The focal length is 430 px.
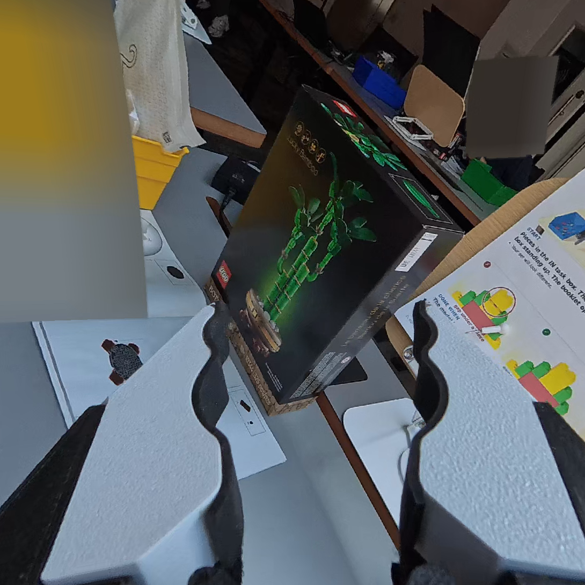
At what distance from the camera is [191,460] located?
0.252 ft

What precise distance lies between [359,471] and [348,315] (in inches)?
8.09

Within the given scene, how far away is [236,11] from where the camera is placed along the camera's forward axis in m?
4.279

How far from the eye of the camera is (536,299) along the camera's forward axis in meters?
0.381

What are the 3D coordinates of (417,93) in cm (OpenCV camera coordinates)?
(60.3, -92.1, 213.7)

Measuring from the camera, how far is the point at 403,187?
0.348m

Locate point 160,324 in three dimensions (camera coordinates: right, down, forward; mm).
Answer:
(-139, 40, 474)

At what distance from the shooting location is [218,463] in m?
0.076

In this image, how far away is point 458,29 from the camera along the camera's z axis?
1785mm

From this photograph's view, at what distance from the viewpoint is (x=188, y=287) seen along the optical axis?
0.522 metres

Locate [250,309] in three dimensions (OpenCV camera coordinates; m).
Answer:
(-0.044, 0.023, 0.475)

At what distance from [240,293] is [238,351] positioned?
6.6 centimetres

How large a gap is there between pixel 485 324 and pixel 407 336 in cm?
7.7

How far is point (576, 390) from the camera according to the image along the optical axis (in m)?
0.340

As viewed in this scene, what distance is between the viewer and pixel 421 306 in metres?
0.127
